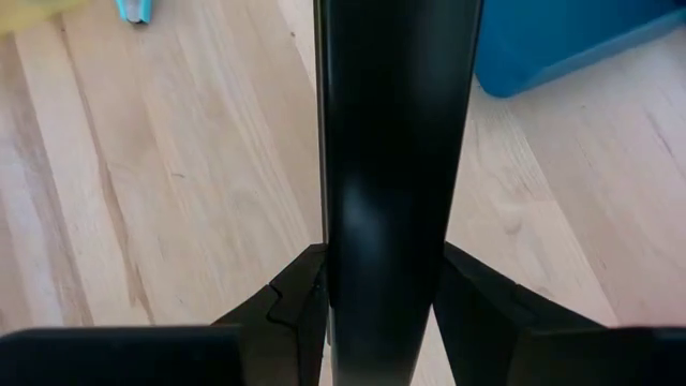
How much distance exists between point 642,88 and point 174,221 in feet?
1.29

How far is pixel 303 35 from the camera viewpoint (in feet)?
0.99

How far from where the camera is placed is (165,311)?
0.893 ft

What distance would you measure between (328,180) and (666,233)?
0.30 meters

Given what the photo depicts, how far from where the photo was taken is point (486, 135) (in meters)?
0.28

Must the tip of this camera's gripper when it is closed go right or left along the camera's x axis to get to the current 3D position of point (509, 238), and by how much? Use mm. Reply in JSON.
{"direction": "right", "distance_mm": 117}

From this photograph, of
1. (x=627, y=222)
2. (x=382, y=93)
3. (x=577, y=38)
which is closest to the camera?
(x=382, y=93)

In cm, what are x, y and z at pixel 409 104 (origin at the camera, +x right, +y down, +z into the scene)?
(1.4, -1.8, 7.1)

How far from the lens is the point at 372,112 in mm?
72

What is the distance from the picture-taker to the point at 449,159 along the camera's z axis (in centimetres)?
7.8

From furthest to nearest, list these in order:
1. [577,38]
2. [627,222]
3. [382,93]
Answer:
[577,38], [627,222], [382,93]

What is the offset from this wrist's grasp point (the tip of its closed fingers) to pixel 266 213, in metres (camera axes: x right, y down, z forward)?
(-0.073, -0.003, 0.170)

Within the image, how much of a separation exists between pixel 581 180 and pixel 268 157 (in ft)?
0.82

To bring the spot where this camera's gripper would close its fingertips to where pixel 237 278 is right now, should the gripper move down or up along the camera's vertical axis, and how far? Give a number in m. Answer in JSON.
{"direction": "down", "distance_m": 0.048}

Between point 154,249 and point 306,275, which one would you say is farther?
point 154,249

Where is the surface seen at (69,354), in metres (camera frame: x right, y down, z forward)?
(-0.028, 0.016, 0.035)

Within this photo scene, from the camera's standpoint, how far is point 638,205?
26.3 centimetres

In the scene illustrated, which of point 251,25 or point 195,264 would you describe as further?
point 251,25

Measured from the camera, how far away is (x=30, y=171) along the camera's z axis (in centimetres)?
29.7

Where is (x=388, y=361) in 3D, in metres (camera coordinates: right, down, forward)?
(0.015, 0.058, 0.120)

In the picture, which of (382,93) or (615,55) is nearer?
(382,93)

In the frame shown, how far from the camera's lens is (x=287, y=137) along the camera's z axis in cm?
28.8

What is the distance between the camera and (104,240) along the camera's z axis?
284mm

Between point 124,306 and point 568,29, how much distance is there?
0.43 meters

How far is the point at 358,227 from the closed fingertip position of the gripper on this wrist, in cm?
2.6

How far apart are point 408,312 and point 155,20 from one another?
34.1 centimetres

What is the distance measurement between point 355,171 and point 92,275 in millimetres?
297
